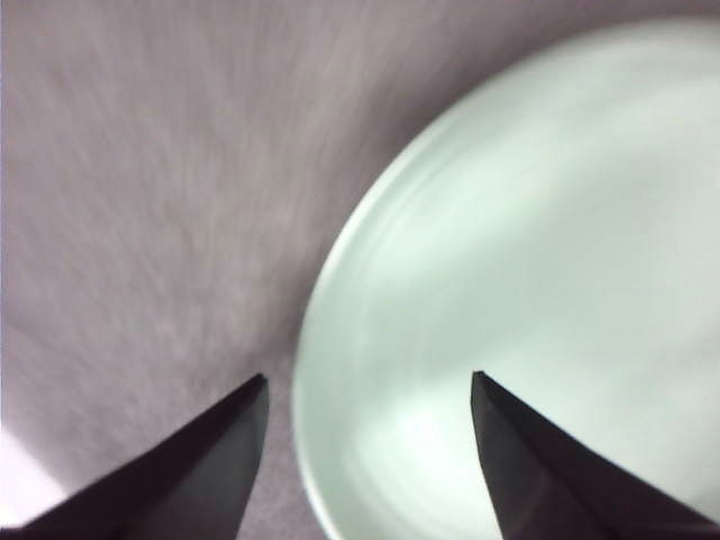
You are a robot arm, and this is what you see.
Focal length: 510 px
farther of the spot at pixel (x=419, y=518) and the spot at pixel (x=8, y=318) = The spot at pixel (x=419, y=518)
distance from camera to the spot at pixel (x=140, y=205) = 0.140 m
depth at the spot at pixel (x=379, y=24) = 0.135 m
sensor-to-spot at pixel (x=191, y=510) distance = 0.081 m
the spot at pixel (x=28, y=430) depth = 0.152 m
